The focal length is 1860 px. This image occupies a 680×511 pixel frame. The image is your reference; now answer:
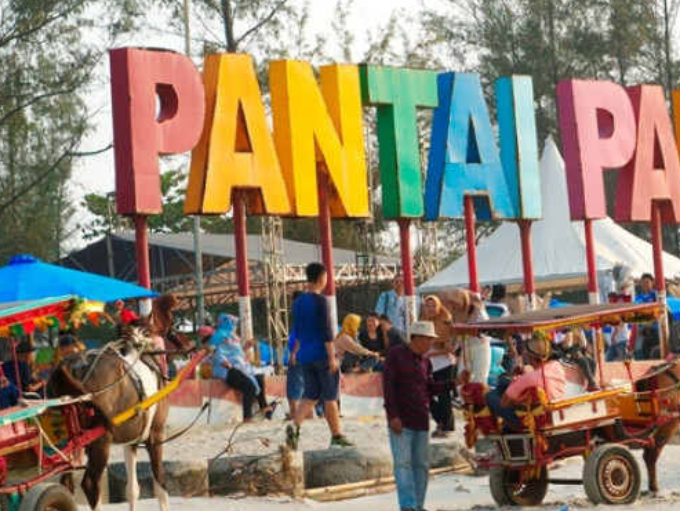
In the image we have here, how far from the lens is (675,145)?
32.5m

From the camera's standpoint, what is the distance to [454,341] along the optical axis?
1838 cm

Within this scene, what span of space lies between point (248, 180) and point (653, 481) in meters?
12.5

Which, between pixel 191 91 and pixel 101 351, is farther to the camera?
pixel 191 91

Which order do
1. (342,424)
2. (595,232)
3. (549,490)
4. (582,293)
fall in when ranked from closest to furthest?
(549,490) → (342,424) → (595,232) → (582,293)

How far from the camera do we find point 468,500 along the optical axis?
16.0 m

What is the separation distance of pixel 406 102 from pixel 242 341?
4819 millimetres

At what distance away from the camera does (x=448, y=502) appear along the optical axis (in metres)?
15.9

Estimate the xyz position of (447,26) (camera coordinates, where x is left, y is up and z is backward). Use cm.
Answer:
(-328, 698, -5669)

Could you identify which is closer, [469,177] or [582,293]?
[469,177]

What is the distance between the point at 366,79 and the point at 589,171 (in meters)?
4.66

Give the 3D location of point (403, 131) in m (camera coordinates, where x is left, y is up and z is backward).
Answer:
(-0.98, 1.91, -28.81)

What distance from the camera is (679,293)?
40.3m

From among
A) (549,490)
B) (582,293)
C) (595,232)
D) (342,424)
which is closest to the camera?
(549,490)

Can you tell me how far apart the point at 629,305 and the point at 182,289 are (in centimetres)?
3330

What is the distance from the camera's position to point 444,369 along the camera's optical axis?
60.1 feet

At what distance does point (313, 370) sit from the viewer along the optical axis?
1737 cm

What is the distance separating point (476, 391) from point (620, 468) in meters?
1.31

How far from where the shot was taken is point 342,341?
18.6 metres

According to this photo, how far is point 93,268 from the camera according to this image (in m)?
52.0

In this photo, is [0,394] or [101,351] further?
[0,394]

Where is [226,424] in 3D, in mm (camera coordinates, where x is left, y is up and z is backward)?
(1325, -1990, -22059)

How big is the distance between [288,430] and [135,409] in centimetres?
382
